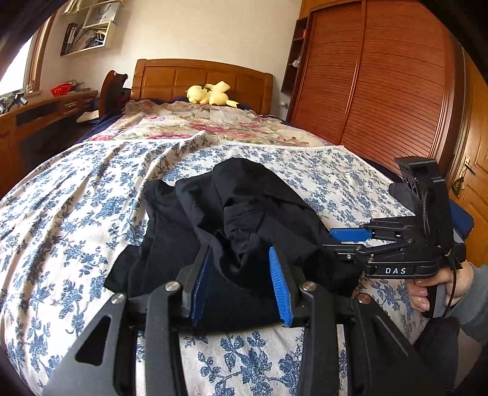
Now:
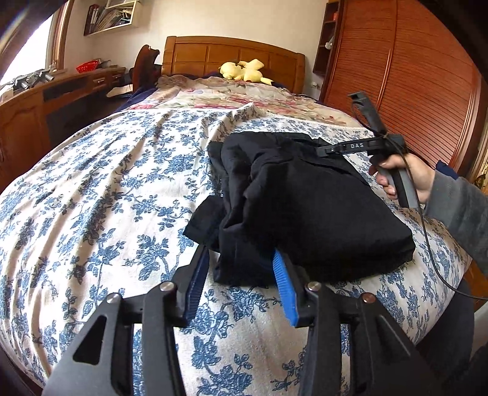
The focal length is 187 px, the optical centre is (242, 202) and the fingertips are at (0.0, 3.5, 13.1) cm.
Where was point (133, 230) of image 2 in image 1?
[61, 274]
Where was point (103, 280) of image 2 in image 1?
[38, 314]
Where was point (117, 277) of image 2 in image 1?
[46, 313]
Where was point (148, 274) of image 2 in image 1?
[65, 314]
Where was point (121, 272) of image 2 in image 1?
[49, 310]
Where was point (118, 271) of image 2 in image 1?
[47, 309]
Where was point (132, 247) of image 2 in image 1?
[59, 290]
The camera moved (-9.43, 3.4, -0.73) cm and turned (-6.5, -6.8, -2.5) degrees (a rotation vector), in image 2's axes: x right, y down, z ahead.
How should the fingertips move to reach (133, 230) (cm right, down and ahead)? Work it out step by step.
In image 1: (61, 274)
Lens distortion: too large to triangulate
Estimated depth ≈ 17.9 cm
Right of the camera ≈ -12.0 cm
Down from the camera ≈ 3.0 cm
Offset = (right, down, depth) - fingertips = (-12.0, 3.0, 17.9) - (0.0, 3.5, 13.1) = (-12.0, -0.5, 4.8) cm
Between the fingers? no
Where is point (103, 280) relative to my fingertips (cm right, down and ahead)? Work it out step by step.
In image 1: (38, 314)
Lens distortion: too large to triangulate
Estimated depth ≈ 12.1 cm
Right of the camera ≈ -12.3 cm
Down from the camera ≈ 6.9 cm
Offset = (right, down, depth) - fingertips = (-12.3, 6.9, 12.1) - (0.0, 3.5, 13.1) = (-12.3, 3.4, -1.0) cm
Between the fingers? no
